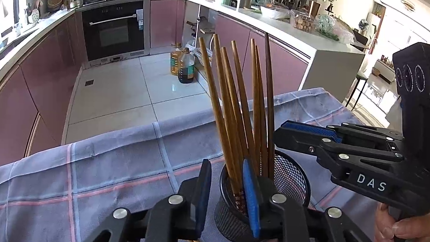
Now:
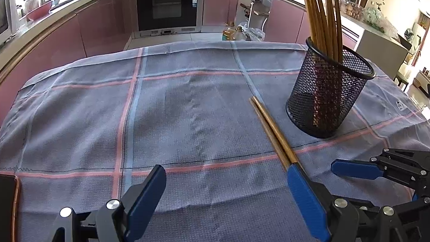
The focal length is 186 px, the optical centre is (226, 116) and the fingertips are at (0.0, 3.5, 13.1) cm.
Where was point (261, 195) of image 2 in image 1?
out of view
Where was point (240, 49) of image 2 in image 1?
[165, 135]
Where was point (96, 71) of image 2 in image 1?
[37, 182]
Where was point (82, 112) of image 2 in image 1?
[41, 236]
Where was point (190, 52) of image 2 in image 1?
[113, 153]
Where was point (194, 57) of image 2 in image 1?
[118, 160]
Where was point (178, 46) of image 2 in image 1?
[102, 143]
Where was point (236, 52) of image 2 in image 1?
[161, 141]
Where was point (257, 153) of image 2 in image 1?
out of view
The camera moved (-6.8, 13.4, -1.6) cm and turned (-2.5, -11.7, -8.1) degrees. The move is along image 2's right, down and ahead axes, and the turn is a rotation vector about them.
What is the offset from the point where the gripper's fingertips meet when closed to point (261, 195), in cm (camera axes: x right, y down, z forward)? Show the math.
Same point in image 1: out of view, so can't triangulate
Depth ≈ 15.2 cm
Right of the camera ≈ 3.1 cm
Down from the camera ≈ 6.9 cm
Offset = (right, down, depth) - fingertips = (3.1, 6.9, 15.2) - (0.0, 3.5, 13.1) = (3.1, 3.4, 2.1) cm
Between the fingers? no
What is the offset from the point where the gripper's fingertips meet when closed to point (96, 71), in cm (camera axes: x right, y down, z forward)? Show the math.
Same point in image 1: (37, 182)
Lens distortion: too large to triangulate
Depth ≈ 24.6 cm
Right of the camera ≈ -21.6 cm
Down from the camera ≈ -7.6 cm
Offset = (right, down, depth) - fingertips = (-21.6, -7.6, 24.6) - (0.0, 3.5, 13.1) = (-21.6, -11.1, 11.5) cm
Between the fingers? no
